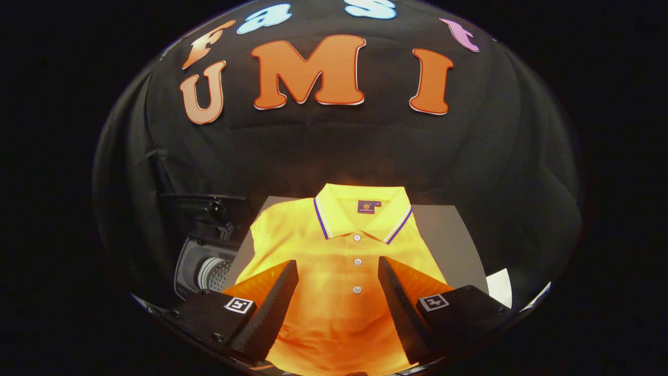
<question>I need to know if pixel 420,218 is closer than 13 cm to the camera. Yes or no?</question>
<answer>No.</answer>
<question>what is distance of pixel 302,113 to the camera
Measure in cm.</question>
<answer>52 cm.</answer>
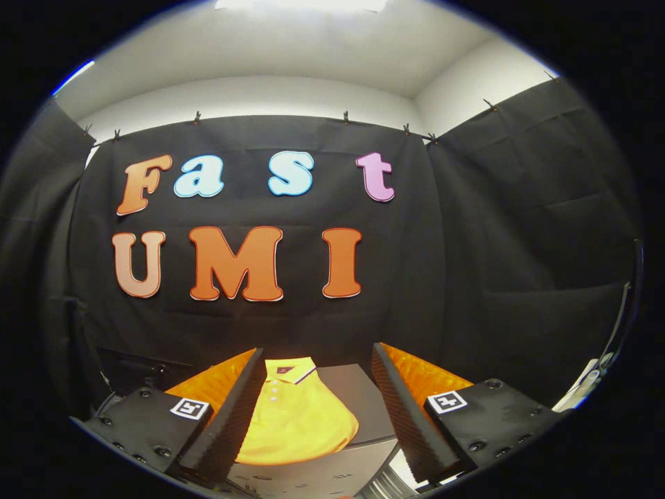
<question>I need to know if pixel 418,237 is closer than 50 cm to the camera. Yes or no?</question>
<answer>No.</answer>
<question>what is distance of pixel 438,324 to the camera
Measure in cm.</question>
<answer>108 cm.</answer>
